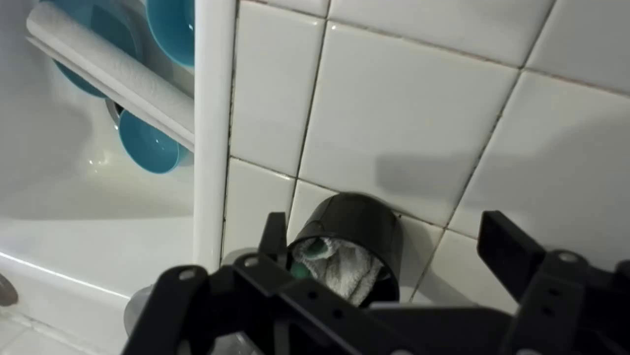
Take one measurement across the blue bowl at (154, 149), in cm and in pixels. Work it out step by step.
Real size ≈ 9.5 cm
Edge pixels: (118, 127), (176, 166)
Size in pixels = √((176 − 118)² + (166 − 127)²) = 70 px
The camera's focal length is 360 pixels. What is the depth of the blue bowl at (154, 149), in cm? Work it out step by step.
Distance from the camera = focal length × real size ÷ size in pixels = 360 × 9.5 ÷ 70 = 48.9 cm
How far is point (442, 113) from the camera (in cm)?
21.7
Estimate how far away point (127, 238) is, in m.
0.52
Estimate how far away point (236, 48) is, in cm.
23.9
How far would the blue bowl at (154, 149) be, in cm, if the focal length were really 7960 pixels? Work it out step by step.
Distance from the camera = focal length × real size ÷ size in pixels = 7960 × 9.5 ÷ 70 = 1080.3 cm
